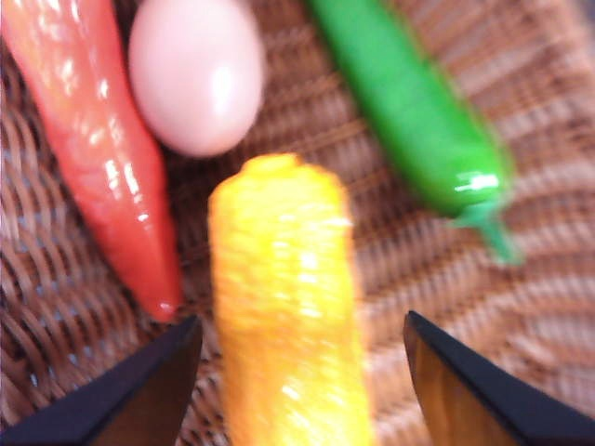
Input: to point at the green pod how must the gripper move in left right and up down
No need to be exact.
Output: Right: 4 cm, up: 5 cm
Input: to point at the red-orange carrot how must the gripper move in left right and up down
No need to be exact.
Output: Left: 6 cm, up: 5 cm
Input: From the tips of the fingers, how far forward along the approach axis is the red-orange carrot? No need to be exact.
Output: 3 cm
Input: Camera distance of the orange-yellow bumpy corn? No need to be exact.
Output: 12 cm
